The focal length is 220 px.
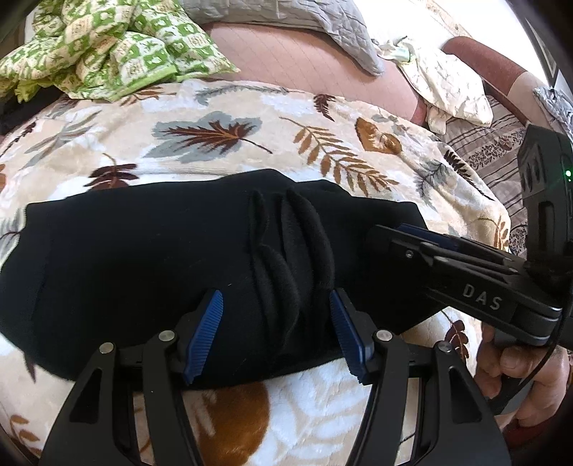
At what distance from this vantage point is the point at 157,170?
189mm

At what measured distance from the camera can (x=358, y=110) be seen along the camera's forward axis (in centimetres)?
43.6

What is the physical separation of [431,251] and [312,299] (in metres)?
0.074

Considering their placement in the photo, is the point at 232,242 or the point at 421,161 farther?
the point at 421,161

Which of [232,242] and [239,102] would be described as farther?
[239,102]

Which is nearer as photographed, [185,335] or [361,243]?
[185,335]

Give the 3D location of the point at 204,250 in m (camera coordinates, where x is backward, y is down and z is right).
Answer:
(-0.126, 0.010, -0.042)

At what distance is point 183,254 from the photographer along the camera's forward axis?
0.121m

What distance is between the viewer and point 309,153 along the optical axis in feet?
0.891

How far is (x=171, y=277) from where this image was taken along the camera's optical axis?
0.114m

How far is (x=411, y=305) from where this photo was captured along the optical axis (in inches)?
5.52

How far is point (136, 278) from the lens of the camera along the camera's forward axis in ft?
0.353

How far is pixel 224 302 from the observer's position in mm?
114

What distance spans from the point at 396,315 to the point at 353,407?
7.5cm

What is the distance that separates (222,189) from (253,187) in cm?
2.3

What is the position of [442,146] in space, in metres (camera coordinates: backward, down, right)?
(-0.465, -0.254, 0.486)

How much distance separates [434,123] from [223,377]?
2.693 feet
